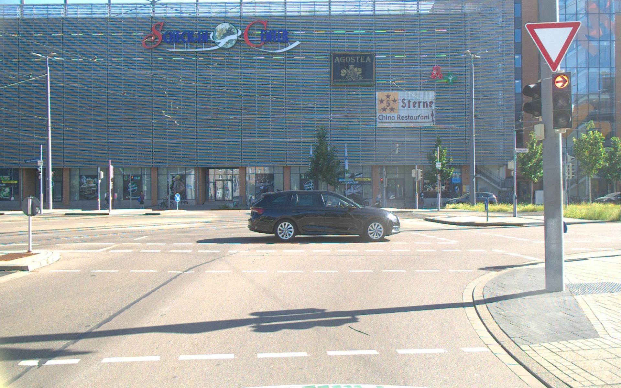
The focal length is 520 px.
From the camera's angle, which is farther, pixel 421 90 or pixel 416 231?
pixel 421 90

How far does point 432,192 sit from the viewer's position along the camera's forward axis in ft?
206

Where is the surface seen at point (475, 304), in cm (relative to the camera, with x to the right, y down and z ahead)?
(228, 154, 742)

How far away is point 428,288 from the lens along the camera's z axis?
8593 millimetres

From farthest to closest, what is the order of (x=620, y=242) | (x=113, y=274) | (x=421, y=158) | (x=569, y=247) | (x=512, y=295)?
(x=421, y=158) > (x=620, y=242) > (x=569, y=247) > (x=113, y=274) > (x=512, y=295)

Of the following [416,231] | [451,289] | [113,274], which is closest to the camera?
[451,289]

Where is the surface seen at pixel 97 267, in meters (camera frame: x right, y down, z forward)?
(-4.22, 1.42, 10.12)

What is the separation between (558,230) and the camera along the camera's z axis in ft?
64.2

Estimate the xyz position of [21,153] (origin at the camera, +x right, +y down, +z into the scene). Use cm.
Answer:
(-3566, -434, 6325)

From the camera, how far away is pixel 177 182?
6337 centimetres

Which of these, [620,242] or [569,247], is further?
[620,242]

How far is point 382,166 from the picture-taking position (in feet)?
214

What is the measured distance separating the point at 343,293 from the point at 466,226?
15.0 meters

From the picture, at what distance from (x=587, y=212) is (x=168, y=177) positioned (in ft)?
160

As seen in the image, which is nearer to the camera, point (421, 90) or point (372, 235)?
point (372, 235)

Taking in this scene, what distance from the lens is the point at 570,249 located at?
1387cm

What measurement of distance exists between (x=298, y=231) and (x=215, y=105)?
5023 centimetres

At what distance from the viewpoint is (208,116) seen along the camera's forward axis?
2472 inches

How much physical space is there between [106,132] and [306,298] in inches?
2413

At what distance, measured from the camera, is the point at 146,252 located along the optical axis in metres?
12.7

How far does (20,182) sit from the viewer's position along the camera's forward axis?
6346 centimetres

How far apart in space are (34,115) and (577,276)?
221 ft

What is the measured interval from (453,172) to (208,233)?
49.6 m
